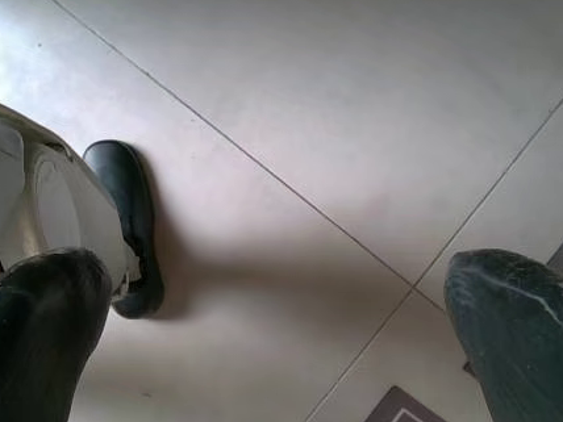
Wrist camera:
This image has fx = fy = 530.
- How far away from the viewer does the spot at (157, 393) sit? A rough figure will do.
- 61 cm.
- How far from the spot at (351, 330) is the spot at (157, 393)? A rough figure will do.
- 24 cm.
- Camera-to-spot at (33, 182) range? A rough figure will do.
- 22 cm.
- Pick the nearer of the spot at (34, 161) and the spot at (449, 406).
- The spot at (34, 161).
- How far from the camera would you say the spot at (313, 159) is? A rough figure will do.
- 60 cm.
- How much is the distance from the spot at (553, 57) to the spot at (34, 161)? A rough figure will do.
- 59 cm.
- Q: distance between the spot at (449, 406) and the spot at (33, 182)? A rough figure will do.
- 56 cm.
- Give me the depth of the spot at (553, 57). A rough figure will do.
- 62 cm.
